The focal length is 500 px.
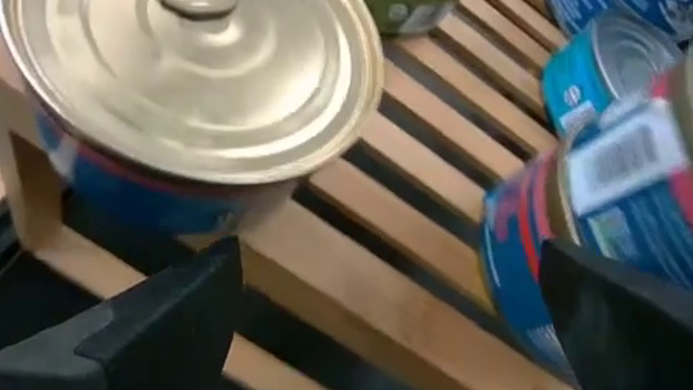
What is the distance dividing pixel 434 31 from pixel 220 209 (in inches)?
5.62

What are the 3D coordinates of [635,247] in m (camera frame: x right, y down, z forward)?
(0.072, 0.013, 0.123)

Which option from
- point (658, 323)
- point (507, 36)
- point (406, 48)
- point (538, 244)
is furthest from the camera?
point (507, 36)

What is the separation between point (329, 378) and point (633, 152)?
226 millimetres

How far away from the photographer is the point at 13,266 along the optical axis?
0.836 ft

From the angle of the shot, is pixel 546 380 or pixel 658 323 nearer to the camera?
pixel 658 323

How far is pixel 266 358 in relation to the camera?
0.285m

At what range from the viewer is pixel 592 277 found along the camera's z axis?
0.087 metres

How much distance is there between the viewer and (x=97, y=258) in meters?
0.269

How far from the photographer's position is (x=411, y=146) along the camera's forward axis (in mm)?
179

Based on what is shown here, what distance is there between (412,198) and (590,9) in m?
0.158

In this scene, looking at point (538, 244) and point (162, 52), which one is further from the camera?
point (538, 244)

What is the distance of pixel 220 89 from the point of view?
110 mm

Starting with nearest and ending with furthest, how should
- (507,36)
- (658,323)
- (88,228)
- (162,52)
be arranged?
1. (658,323)
2. (162,52)
3. (507,36)
4. (88,228)

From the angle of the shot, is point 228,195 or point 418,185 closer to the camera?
point 228,195

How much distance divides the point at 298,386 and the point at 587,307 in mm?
227

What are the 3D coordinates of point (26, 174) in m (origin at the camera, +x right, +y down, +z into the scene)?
(-0.119, -0.008, 0.185)

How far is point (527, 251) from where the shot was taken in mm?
153

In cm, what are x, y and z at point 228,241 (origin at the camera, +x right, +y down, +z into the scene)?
(-2.4, 0.9, 10.2)

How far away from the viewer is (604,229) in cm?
12.9

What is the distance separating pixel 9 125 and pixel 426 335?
14.2 cm

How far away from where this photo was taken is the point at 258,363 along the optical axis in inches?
11.10

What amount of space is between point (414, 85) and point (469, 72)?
0.034 metres
